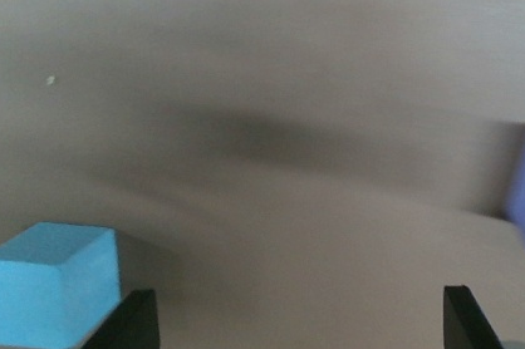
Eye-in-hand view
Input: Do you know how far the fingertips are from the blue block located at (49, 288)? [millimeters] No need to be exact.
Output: Distance from the fingertips to the blue block located at (49, 288): 223 mm.
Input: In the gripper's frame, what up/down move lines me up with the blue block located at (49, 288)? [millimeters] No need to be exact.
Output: It's 61 mm down.
